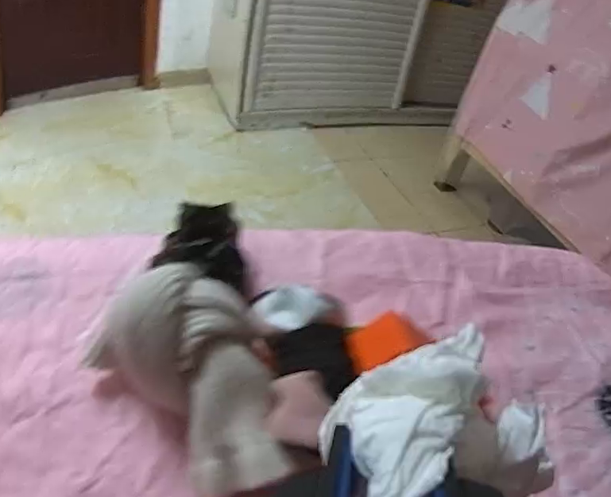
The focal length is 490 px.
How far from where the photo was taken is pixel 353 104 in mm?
2208

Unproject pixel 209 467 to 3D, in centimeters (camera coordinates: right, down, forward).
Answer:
(-4.4, 9.0, 19.0)

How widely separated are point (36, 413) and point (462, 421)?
0.22 meters

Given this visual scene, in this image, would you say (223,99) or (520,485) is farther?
(223,99)

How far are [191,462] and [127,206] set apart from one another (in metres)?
1.53

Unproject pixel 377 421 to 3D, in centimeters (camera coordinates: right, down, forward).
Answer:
(1.5, 3.8, 10.3)

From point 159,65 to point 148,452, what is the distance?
2.48 metres

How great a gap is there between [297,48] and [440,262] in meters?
1.80

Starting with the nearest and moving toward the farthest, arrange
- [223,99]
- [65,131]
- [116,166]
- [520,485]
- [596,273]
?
1. [520,485]
2. [596,273]
3. [116,166]
4. [65,131]
5. [223,99]

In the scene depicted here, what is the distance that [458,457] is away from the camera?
100 mm

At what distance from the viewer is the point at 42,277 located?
28.8cm

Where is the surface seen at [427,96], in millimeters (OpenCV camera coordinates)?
(586, -787, 2359)

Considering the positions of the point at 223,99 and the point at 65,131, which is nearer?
the point at 65,131

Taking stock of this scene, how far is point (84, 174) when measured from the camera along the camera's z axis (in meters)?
1.73

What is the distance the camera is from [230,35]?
1981mm

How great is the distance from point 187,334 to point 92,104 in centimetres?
234.0

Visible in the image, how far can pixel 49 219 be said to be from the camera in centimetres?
151.7

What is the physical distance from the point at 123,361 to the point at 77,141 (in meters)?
2.00

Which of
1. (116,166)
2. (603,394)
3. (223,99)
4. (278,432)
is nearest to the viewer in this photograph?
(278,432)

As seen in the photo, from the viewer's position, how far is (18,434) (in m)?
0.21

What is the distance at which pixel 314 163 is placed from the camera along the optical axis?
76.37 inches

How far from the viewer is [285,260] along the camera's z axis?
32.3 centimetres

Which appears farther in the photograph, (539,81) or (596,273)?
(539,81)
